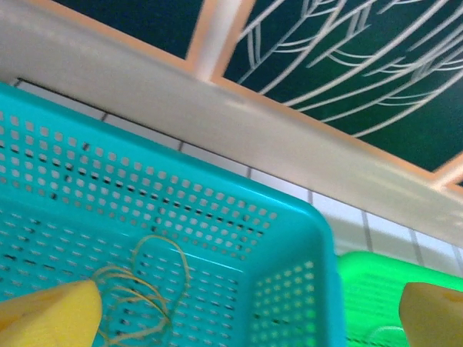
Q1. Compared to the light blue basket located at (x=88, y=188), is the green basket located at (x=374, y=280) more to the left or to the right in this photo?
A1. right

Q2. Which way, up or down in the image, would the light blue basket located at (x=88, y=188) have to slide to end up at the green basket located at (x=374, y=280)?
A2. down

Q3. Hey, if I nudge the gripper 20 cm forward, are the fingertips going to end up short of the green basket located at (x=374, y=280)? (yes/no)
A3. no

